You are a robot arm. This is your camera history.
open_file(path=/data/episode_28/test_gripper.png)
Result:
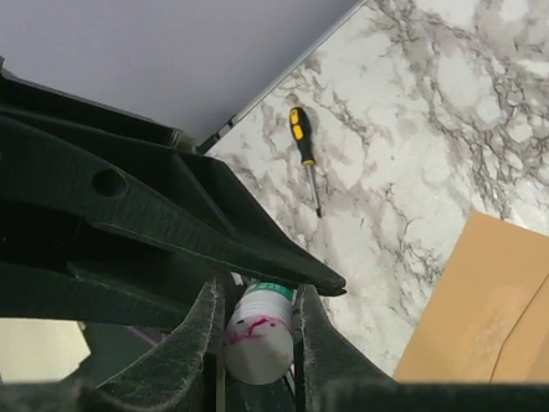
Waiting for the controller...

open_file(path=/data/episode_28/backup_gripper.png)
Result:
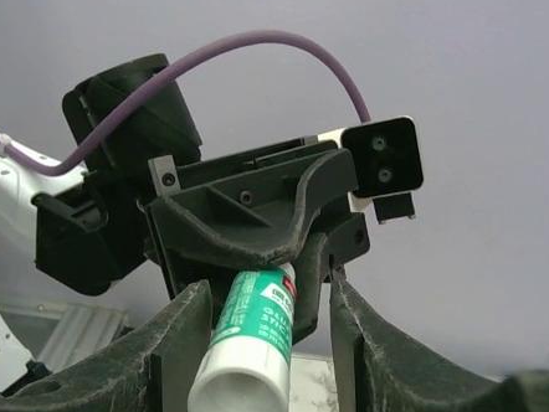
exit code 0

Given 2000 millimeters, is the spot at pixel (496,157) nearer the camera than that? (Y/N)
Y

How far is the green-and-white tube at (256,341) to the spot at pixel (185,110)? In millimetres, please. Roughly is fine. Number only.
211

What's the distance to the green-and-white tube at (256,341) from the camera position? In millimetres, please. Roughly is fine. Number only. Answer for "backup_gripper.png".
100

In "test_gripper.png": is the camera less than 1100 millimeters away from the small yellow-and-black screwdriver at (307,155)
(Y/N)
Y

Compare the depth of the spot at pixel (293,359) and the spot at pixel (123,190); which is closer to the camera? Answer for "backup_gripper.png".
spot at pixel (123,190)

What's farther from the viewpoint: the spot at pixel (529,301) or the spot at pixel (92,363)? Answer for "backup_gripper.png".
spot at pixel (529,301)

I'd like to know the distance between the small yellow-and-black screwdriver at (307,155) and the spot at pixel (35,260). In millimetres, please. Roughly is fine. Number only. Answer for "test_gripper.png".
509

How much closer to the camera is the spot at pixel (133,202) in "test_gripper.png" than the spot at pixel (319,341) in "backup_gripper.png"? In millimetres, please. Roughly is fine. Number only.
671

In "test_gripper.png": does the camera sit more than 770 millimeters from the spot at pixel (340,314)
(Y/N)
N

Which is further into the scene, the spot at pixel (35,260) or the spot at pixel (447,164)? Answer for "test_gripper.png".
spot at pixel (447,164)

